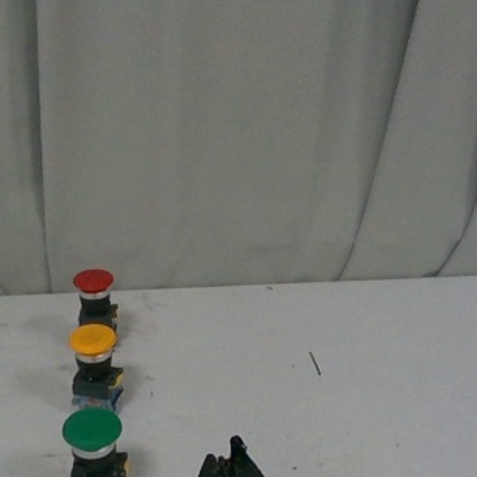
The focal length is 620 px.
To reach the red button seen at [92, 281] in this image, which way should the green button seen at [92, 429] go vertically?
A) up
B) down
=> A
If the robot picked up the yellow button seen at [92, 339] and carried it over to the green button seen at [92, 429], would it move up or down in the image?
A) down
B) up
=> A
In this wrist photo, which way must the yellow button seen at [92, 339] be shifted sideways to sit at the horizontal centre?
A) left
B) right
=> B
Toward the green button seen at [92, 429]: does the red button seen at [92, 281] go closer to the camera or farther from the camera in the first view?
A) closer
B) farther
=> A
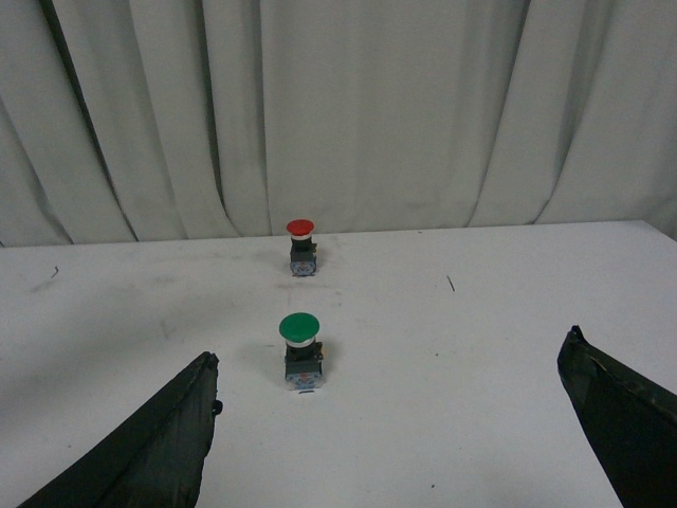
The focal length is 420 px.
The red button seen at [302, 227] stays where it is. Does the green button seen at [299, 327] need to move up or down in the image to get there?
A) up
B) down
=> A
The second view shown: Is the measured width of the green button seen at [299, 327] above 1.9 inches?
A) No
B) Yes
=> A
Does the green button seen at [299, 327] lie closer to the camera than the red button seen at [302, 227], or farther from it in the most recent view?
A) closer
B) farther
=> A
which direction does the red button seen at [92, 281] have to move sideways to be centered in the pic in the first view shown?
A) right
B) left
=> A
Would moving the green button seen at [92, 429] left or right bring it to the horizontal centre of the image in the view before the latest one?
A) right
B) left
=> A
